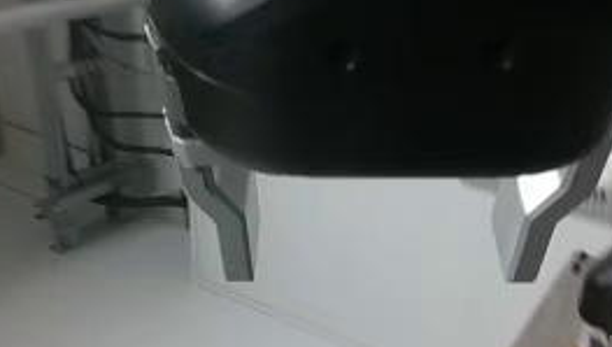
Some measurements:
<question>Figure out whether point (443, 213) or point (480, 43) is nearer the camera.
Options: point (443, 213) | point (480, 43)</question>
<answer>point (480, 43)</answer>
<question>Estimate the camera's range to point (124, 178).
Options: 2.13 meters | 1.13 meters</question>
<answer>2.13 meters</answer>
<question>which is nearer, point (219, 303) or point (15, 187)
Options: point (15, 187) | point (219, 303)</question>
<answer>point (219, 303)</answer>
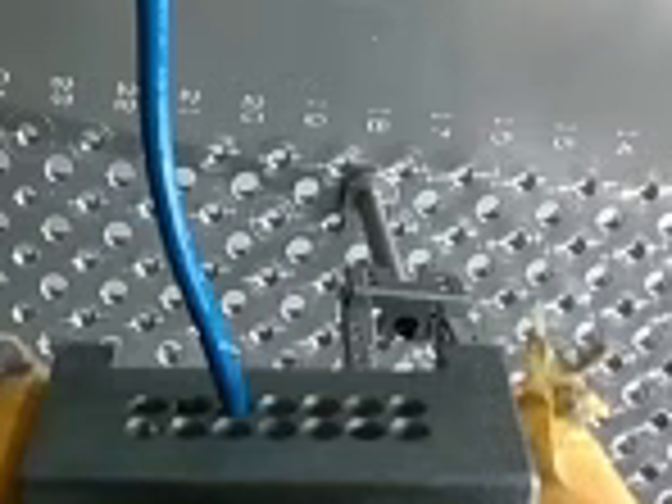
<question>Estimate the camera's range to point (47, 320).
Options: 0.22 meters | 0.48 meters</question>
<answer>0.48 meters</answer>
